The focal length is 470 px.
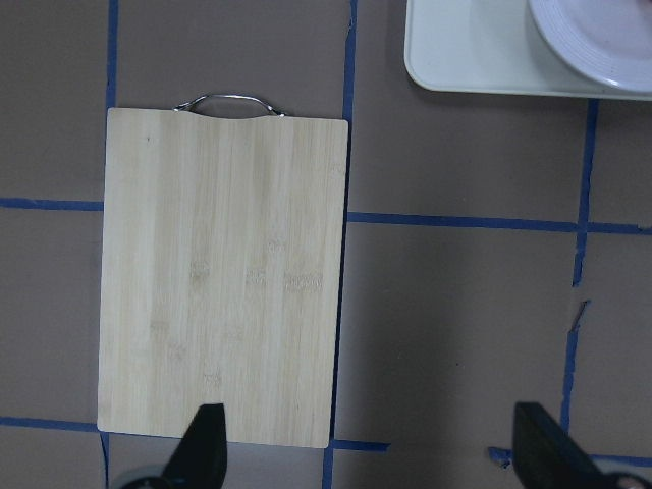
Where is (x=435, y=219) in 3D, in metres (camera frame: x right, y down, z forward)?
(0.104, -0.024, 0.468)

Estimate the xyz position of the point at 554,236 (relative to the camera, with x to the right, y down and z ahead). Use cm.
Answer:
(22.1, -0.7, 46.5)

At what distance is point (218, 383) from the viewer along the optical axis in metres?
0.471

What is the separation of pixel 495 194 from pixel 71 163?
1.395 ft

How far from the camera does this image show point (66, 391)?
1.617 feet

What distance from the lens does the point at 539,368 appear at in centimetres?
47.6

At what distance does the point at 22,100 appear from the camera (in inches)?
18.57

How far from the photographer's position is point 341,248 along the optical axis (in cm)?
47.1

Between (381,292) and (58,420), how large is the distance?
1.200 feet

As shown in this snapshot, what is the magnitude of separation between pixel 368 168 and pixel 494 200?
0.421 ft

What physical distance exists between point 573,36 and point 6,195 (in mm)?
583

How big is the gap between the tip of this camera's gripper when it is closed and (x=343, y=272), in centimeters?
31.4

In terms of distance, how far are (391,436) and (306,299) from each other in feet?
0.558

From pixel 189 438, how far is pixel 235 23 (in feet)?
1.422

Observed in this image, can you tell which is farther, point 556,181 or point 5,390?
point 5,390

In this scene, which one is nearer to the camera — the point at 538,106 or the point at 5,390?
the point at 538,106

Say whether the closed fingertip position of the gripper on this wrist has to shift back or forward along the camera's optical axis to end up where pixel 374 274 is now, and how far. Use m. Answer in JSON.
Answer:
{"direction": "forward", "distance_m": 0.314}

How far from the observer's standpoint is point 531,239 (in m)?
0.466

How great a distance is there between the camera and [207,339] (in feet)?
1.535

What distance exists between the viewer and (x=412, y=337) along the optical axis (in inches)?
18.82

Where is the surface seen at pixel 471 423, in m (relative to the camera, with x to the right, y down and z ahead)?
(0.144, 0.184, 0.483)

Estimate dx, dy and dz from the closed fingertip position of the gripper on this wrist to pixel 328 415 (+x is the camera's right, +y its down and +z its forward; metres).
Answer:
(-0.014, 0.115, 0.315)

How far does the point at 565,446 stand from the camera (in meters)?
0.118

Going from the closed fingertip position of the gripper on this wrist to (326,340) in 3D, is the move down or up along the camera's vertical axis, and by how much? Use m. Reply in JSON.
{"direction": "down", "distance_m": 0.038}
